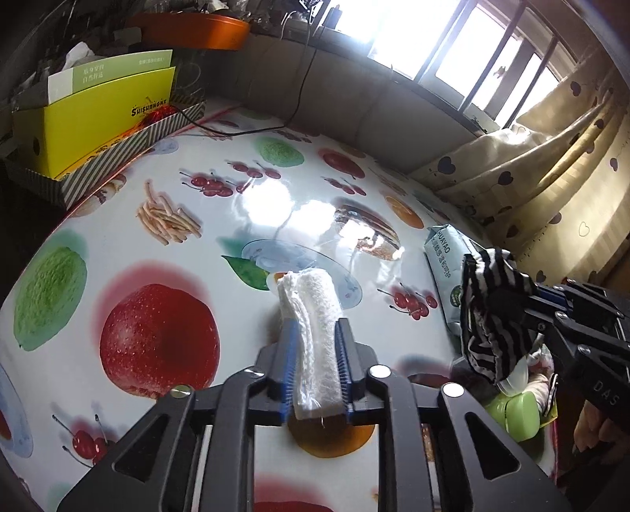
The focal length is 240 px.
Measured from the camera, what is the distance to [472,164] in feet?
1.56

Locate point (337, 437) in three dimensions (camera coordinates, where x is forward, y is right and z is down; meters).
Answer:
(0.127, 0.016, 0.112)

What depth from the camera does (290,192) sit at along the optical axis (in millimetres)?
279

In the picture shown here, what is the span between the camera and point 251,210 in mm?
234

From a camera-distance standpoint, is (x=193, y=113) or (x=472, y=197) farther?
(x=472, y=197)

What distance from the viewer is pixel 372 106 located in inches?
18.97

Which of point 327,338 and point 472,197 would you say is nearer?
point 327,338

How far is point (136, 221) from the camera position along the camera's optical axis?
0.17m

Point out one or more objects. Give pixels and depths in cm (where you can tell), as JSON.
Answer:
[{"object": "rolled white towel", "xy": [311, 315], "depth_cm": 15.3}, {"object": "heart-print curtain", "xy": [551, 166]}, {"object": "yellow box", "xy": [91, 122]}, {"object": "round table", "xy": [118, 244], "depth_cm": 14.7}]

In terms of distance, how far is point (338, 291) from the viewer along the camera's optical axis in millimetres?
209

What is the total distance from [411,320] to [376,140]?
1.611 ft

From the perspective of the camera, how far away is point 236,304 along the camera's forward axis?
0.17 m

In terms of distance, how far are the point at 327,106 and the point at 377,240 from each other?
1.337 ft

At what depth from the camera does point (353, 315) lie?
19.8 centimetres

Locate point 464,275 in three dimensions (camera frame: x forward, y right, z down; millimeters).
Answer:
(132, 96, 7)

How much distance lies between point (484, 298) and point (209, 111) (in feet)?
1.71

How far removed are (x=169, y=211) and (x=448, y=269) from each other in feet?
0.99

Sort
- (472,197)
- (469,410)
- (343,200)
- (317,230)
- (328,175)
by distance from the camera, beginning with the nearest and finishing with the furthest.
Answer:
1. (469,410)
2. (317,230)
3. (343,200)
4. (328,175)
5. (472,197)
